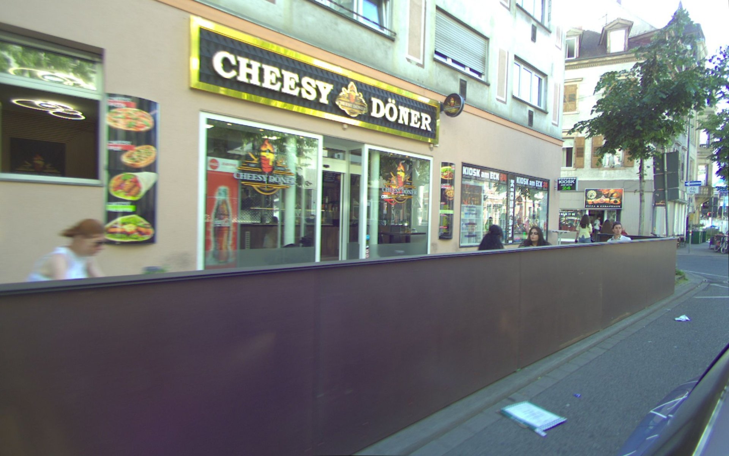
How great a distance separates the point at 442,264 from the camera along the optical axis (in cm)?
997

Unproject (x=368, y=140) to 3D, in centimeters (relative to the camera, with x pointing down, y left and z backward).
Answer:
(-173, -18, -814)

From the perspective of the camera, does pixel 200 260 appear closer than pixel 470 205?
Yes

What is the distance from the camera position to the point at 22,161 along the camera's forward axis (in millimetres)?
8635

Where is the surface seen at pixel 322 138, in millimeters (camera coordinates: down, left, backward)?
(-1739, 775, -7968)

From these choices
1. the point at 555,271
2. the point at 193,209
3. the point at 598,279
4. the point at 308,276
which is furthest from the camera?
the point at 308,276

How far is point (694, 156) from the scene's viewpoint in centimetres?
3311

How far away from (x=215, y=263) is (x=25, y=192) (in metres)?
2.49

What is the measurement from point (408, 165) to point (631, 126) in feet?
19.9

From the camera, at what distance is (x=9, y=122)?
27.8 ft

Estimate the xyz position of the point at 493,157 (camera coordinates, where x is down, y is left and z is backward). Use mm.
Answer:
(-1935, -4041, -11403)

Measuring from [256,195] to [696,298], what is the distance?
1139cm

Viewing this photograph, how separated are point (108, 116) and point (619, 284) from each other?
7775mm

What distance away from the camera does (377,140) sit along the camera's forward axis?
832 centimetres

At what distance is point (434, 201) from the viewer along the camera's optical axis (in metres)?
9.72

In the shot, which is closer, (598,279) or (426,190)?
(598,279)

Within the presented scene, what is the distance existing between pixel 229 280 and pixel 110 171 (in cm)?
231

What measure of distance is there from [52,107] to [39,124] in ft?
3.55

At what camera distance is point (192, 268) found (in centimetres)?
584

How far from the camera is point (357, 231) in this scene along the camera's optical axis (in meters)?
12.4

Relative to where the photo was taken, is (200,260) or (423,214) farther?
(423,214)

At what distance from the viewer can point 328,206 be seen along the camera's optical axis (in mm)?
10796

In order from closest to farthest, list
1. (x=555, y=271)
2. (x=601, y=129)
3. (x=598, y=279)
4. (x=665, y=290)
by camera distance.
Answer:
(x=555, y=271)
(x=598, y=279)
(x=665, y=290)
(x=601, y=129)
